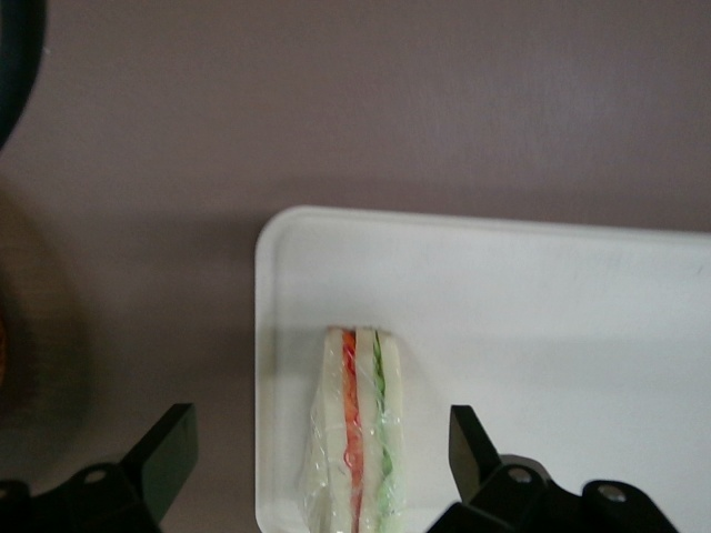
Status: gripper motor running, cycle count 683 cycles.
Which lies at a shorter distance from the camera: pixel <610, 503> or pixel <161, 150>?
Answer: pixel <610, 503>
How long would a straight line from the sandwich near <358, 429> to the tray near <554, 322> be in millimetres?
Answer: 147
What distance separates the sandwich near <358, 429> from the camera in millimetres?
Answer: 255
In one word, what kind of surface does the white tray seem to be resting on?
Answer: Table
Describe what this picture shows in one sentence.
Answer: A sandwich in clear wrapping lies on a white tray, with two black gripper fingers at the bottom of the view and parts of other objects at the left edge.
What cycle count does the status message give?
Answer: 683 cycles
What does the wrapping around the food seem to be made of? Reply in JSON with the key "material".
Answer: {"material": "clear plastic"}
Say the depth of the tray near <554, 322>. (Unit: millimetres)
Answer: 285
